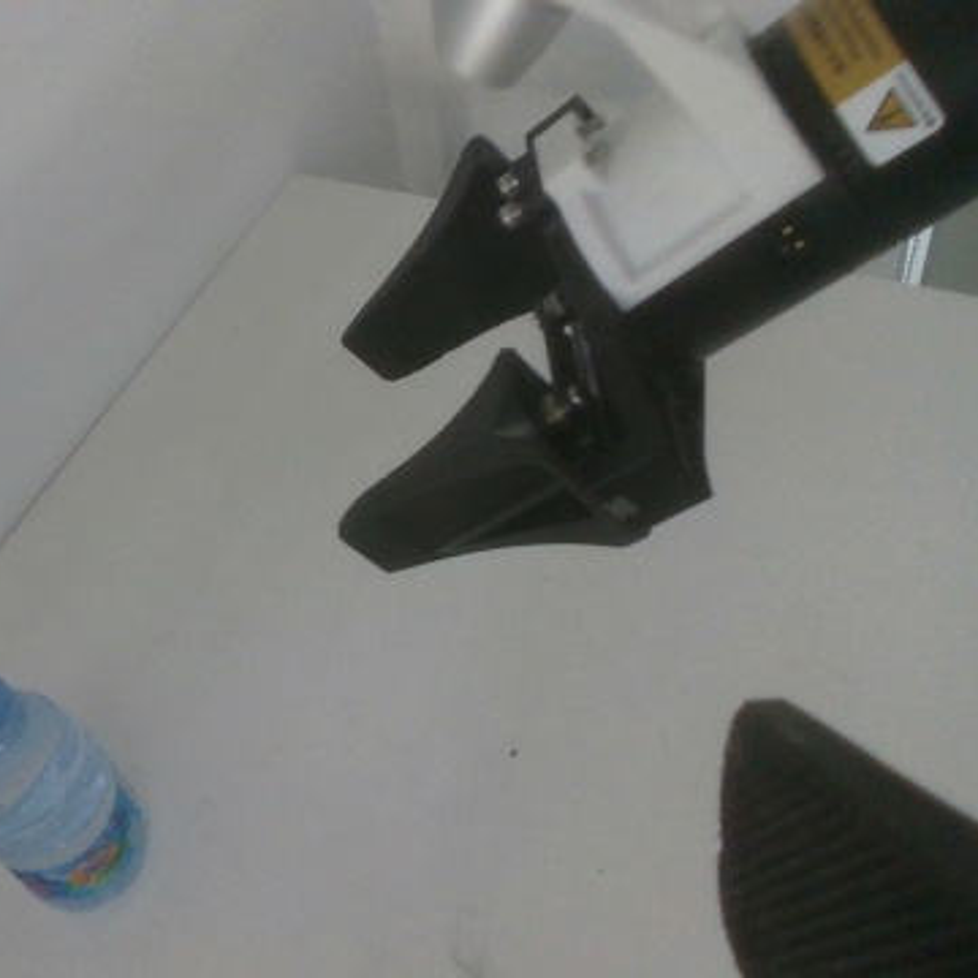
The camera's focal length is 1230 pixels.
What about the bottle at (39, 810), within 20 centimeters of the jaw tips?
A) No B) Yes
A
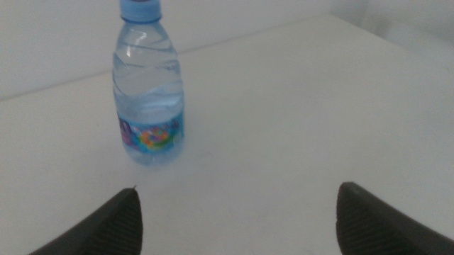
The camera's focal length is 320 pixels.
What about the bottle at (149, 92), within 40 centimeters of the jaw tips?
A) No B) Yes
B
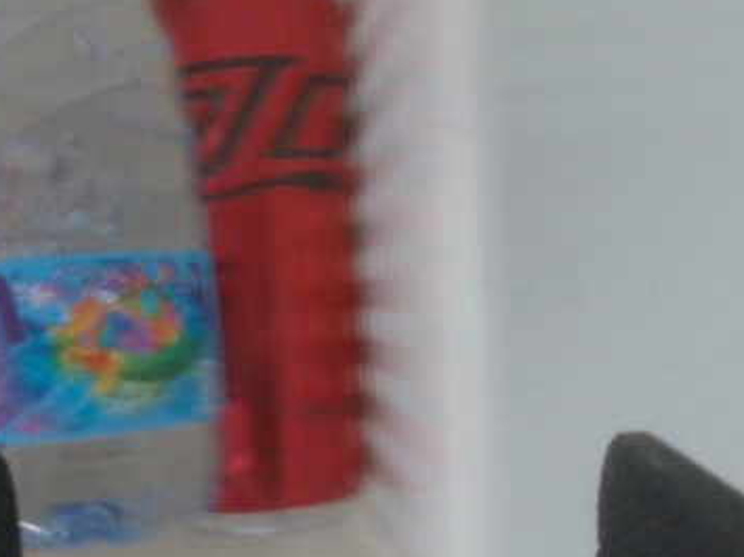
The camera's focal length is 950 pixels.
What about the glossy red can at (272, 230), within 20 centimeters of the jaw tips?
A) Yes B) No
A
